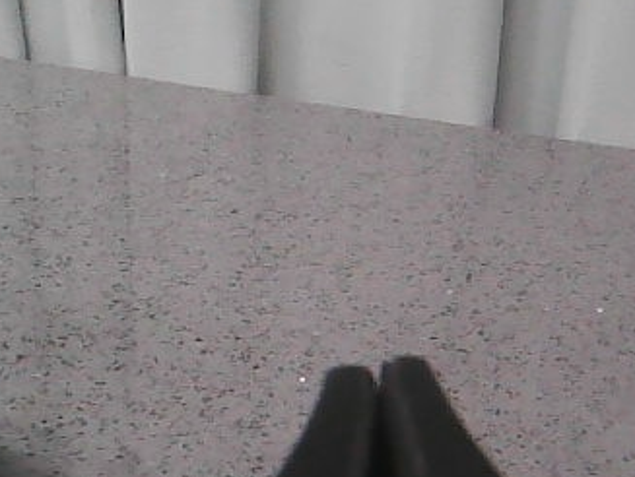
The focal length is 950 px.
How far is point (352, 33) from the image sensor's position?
0.643m

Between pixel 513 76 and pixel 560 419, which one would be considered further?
pixel 513 76

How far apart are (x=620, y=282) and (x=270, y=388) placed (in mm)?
197

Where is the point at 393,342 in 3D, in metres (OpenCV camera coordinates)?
(0.034, 0.047, 0.432)

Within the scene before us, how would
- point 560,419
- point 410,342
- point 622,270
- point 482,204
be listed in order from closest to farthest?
1. point 560,419
2. point 410,342
3. point 622,270
4. point 482,204

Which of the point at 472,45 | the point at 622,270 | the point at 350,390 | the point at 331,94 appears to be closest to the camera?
the point at 350,390

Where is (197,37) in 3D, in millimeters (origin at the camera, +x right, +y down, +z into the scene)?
(-83, -139, 655)

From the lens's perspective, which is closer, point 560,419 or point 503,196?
point 560,419

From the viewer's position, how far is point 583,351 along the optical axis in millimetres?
432

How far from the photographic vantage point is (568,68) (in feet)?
2.019

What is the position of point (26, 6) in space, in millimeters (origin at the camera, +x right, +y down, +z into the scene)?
(-207, -166, 687)

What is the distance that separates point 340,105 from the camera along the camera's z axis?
667 millimetres

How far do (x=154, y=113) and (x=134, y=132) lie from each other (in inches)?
1.27

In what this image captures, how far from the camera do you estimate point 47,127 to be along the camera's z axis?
0.604 meters

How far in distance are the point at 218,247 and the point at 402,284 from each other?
0.098 m

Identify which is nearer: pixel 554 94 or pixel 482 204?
pixel 482 204

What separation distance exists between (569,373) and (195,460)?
0.167 m

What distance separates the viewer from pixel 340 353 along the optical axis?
1.392 ft

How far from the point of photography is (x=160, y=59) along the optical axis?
671 millimetres

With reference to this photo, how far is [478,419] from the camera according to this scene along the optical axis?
1.285ft

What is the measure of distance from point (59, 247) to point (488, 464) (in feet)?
1.392

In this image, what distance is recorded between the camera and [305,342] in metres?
0.430

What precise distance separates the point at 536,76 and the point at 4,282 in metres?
0.361
